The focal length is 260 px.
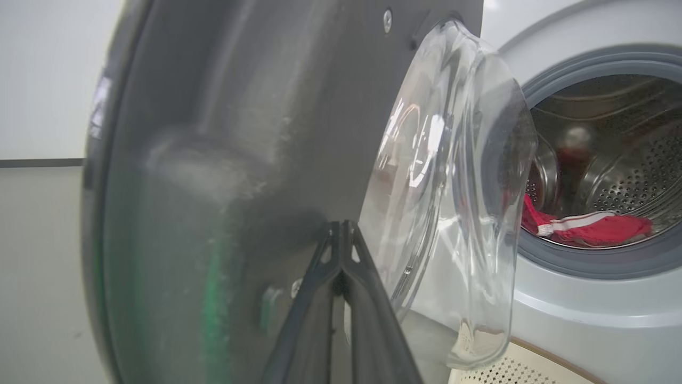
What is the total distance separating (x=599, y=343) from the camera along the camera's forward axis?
0.421 metres

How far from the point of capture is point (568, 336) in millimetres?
453

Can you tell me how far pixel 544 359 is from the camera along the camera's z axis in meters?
0.484

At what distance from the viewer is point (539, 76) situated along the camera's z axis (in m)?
0.376

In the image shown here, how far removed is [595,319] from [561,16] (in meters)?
0.485

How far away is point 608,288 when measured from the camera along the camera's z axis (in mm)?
403

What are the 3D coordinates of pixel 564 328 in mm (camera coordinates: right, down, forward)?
(408, 227, 455)

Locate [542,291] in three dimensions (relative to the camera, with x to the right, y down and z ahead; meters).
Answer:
(0.372, 0.160, 0.467)

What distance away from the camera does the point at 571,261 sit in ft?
1.417

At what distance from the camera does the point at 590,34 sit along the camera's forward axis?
328 mm

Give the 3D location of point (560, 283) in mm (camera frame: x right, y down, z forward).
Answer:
(392, 141, 450)

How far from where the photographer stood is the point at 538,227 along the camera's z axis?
1.495ft

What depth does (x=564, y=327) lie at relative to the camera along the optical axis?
1.489 ft

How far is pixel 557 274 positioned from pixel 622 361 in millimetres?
168

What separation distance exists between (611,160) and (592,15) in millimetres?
426

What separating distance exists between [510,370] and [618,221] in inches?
14.24

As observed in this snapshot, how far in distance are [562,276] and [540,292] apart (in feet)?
0.165
